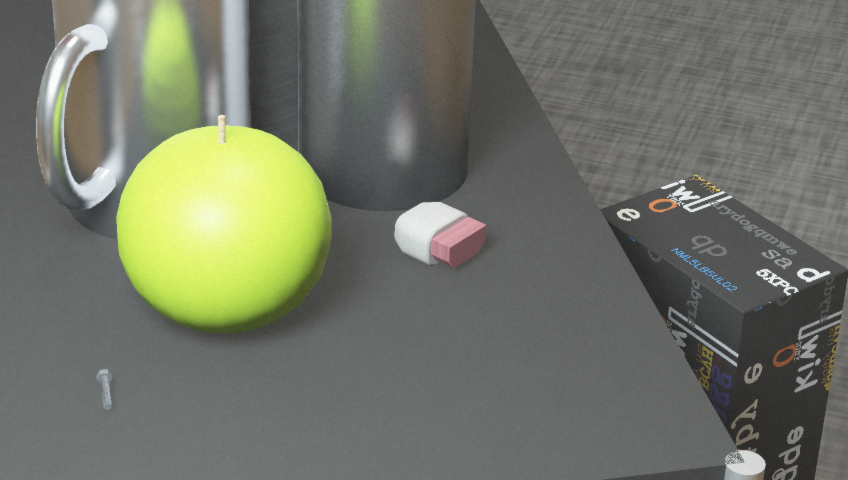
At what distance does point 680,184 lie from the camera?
922 mm

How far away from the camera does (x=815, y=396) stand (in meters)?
0.894

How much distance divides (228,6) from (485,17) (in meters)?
0.242

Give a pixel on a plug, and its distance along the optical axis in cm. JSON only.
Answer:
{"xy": [439, 234], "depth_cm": 77.6}

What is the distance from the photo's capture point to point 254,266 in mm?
700

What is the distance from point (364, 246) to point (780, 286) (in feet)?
0.602

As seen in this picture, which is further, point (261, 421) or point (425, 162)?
point (425, 162)

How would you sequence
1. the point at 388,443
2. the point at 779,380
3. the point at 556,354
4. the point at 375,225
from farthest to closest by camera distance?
the point at 779,380 > the point at 375,225 > the point at 556,354 > the point at 388,443

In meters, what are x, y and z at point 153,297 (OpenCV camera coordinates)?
(-0.095, 0.020, 0.715)

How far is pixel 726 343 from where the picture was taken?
850 mm

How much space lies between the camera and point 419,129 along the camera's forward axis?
0.800m

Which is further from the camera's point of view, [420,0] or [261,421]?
[420,0]

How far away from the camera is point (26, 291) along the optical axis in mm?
759

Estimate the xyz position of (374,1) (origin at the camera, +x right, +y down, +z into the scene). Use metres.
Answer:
(-0.019, -0.090, 0.768)

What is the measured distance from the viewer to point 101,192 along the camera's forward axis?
771mm

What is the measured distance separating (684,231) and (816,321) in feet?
0.227

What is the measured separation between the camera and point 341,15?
776 mm

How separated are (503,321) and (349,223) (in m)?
0.090
